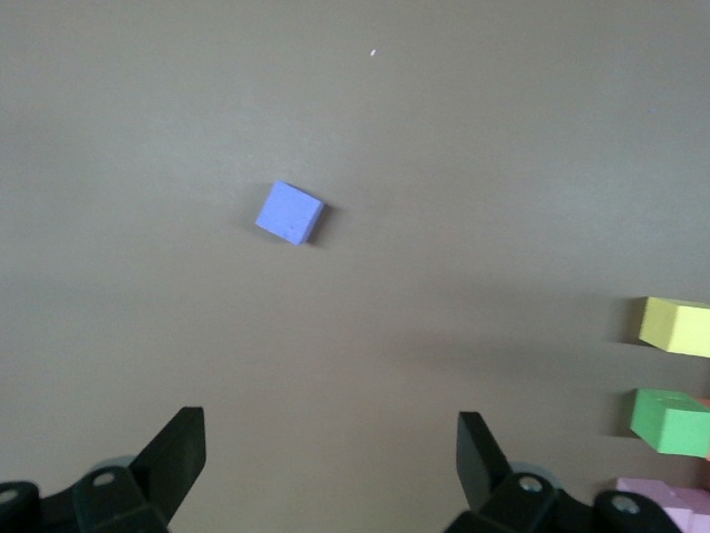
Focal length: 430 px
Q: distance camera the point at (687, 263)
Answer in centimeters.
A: ~56.3 centimeters
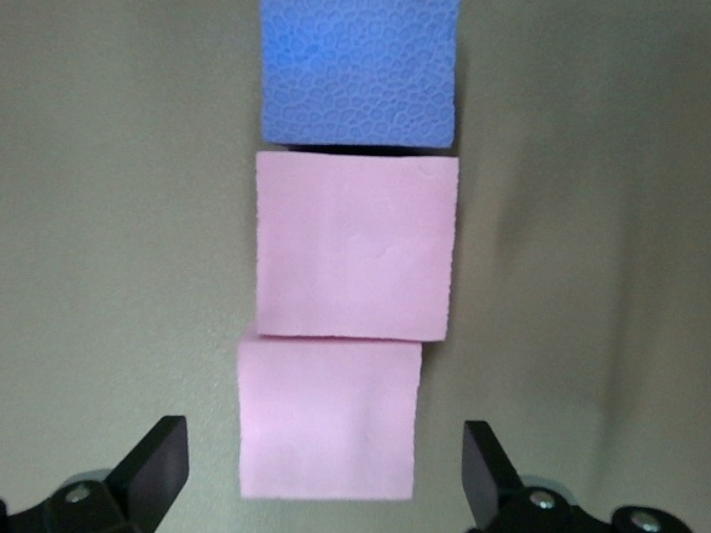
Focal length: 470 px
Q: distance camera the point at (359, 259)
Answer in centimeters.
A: ~14.9 centimeters
